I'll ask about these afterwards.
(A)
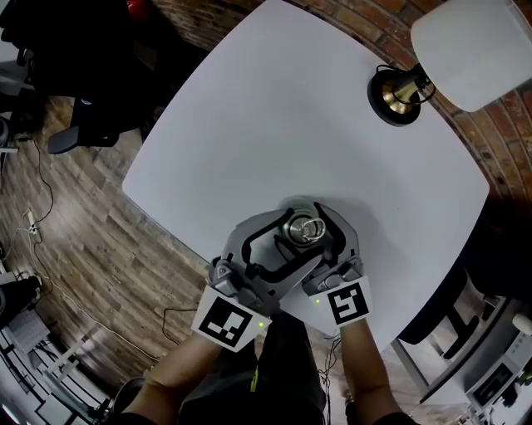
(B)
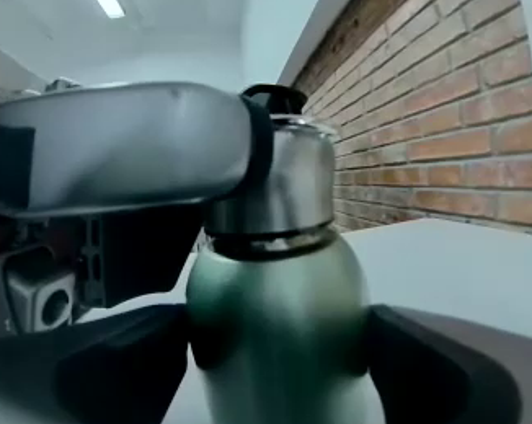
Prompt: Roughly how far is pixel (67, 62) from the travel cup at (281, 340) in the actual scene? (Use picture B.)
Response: Just about 4578 millimetres.

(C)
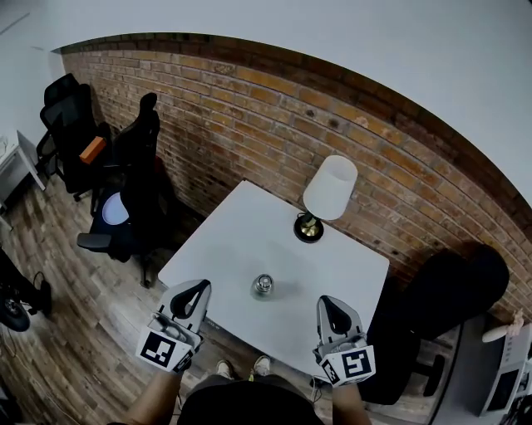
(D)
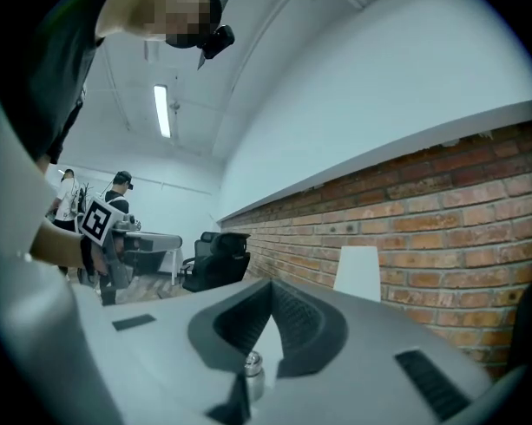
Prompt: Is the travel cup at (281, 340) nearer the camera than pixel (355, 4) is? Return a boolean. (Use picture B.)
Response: true

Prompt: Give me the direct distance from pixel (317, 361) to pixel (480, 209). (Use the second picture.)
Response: My estimate is 499 millimetres.

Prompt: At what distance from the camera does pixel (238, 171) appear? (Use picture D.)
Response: Depth: 1907 millimetres.

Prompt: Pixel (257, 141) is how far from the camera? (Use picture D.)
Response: Approximately 1426 millimetres.

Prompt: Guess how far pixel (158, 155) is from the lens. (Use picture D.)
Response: I'd say 2741 millimetres.

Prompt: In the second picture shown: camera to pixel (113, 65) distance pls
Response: About 2887 millimetres.

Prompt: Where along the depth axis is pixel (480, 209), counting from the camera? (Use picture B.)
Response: 386 millimetres or so.

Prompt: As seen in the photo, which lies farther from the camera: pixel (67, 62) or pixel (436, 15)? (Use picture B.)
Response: I think pixel (67, 62).

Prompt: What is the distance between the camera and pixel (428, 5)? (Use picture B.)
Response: It's roughly 375 millimetres from the lens.

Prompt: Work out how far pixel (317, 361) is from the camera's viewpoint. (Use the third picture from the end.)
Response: Maybe 85 millimetres.

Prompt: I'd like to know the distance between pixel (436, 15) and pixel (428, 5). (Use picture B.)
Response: roughly 39 millimetres

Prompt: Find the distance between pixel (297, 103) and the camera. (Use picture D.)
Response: I'd say 783 millimetres.

